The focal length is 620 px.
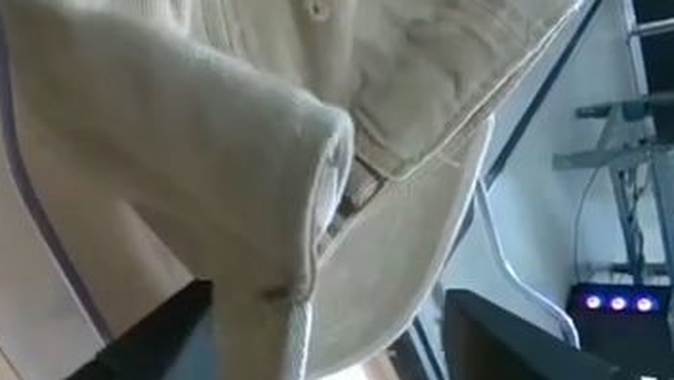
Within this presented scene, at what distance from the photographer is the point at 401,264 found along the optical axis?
0.835ft

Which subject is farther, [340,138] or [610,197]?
[610,197]

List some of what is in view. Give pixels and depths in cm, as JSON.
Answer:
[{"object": "hat", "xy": [256, 149], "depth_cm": 9.3}]

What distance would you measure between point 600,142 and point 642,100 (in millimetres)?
326

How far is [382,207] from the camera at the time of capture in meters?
0.242

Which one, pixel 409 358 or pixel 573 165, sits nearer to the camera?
pixel 409 358

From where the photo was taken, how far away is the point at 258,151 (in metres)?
0.093

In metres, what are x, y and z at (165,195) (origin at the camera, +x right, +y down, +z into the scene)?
(-0.029, 0.001, 0.103)

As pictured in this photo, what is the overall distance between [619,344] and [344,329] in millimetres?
3292

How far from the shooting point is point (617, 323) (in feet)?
10.230

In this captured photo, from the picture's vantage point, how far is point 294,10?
0.196 metres

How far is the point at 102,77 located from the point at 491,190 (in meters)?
2.634

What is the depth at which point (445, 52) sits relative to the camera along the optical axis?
0.736 ft

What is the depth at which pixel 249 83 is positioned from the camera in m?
0.093

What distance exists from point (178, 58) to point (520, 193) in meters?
2.903

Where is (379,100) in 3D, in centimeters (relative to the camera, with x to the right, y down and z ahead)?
(1.5, -3.2, 22.7)

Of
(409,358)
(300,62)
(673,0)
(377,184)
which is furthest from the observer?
(673,0)

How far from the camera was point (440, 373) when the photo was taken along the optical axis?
37.9 centimetres
